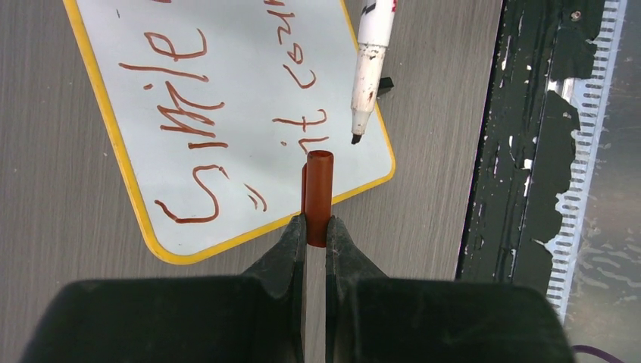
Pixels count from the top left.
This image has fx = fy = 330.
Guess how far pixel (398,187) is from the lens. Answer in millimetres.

Around 411mm.

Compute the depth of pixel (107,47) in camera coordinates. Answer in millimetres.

That's 211mm.

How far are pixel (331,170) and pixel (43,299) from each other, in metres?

Close to 0.563m.

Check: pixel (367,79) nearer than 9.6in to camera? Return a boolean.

true

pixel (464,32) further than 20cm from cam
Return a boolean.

true

